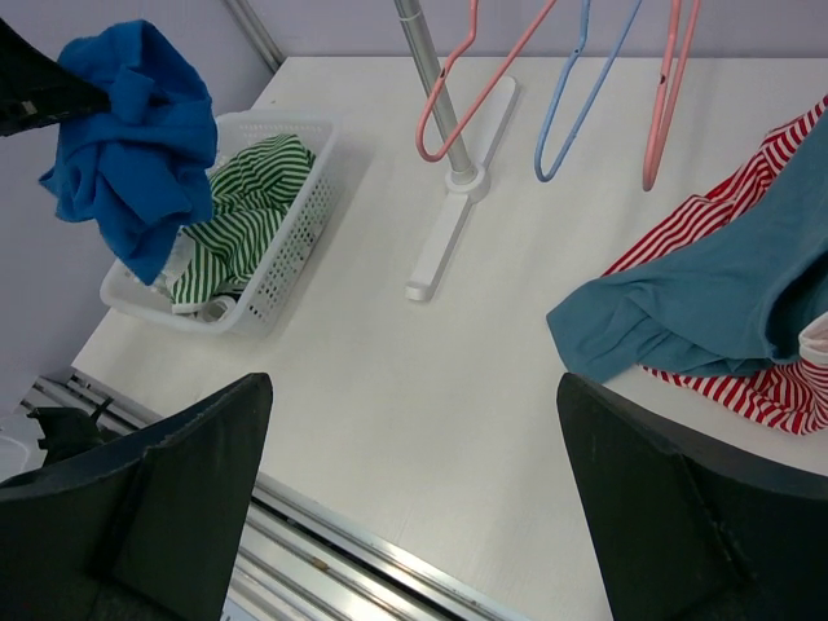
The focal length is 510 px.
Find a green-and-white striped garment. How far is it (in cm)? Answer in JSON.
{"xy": [256, 186], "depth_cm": 72.1}
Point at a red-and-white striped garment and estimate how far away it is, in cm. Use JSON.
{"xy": [783, 397], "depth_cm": 42.8}
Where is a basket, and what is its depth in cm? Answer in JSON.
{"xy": [254, 316], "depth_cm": 62.6}
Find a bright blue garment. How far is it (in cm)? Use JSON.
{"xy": [131, 162], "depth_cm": 44.7}
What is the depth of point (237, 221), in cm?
64.7
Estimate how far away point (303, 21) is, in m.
0.913
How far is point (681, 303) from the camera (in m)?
0.488
